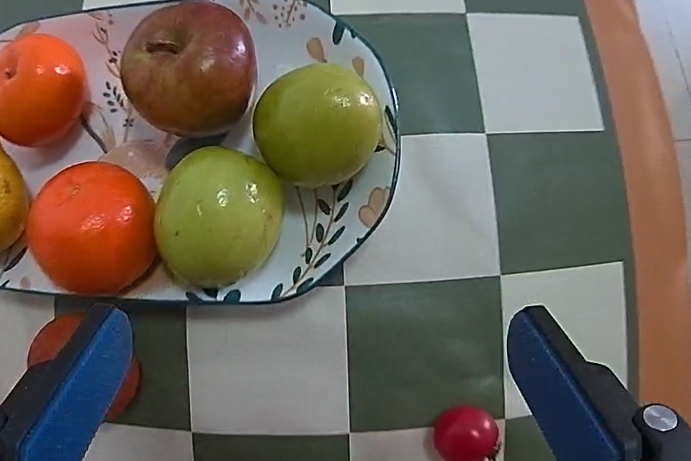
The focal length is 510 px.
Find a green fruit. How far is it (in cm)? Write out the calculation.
Location: (222, 203)
Endpoints: (195, 285), (240, 152)
Apparent size = sqrt((240 - 195)^2 + (285 - 152)^2) = 140 px
Real size: about 5.8 cm
Distance from the camera = focal length * real size / apparent size = 510 * 5.8 / 140 = 21.1 cm
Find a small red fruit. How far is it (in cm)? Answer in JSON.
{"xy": [465, 430], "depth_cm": 20.2}
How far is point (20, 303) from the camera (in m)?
0.246
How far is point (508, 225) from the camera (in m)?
0.245
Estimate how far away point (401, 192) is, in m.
0.252
